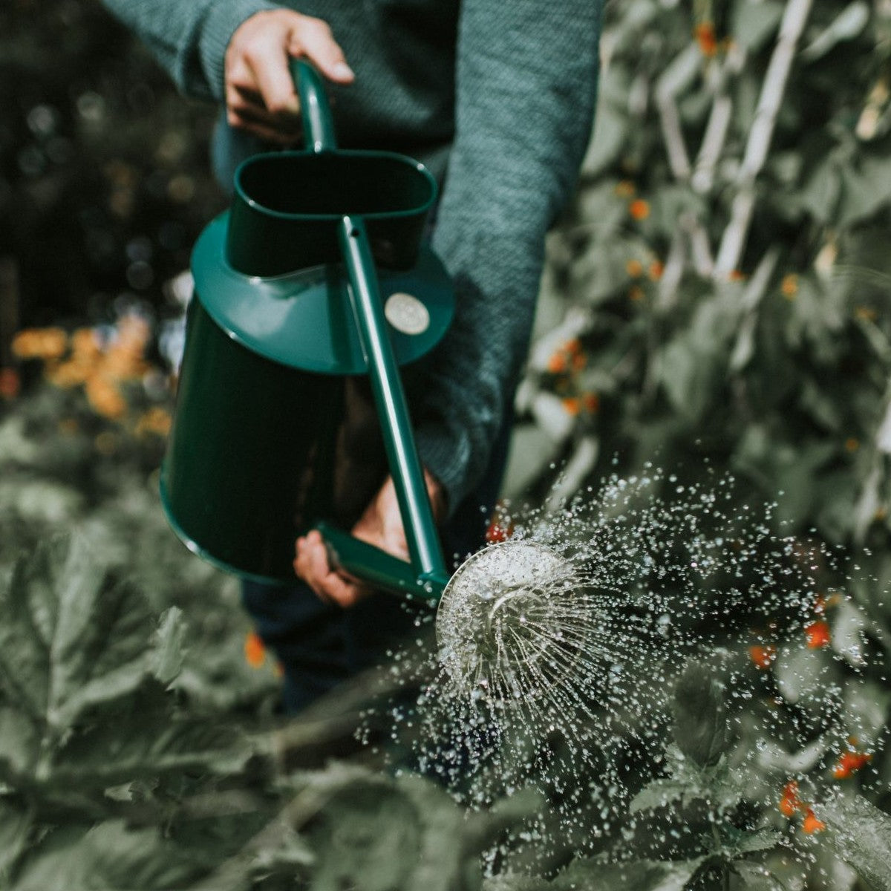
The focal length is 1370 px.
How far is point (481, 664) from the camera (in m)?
0.84
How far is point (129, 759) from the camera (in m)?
0.75
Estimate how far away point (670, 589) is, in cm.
88.9
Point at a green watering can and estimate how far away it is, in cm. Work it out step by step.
Location: (321, 395)
Edges: (294, 65), (468, 689)
Size in the image = sqrt((468 - 294)**2 + (689 - 65)**2) = 648 px
Real size ~ 52.1 cm
Distance from the camera = focal length * real size / size in the image = 1370 * 52.1 / 648 = 110.1 cm
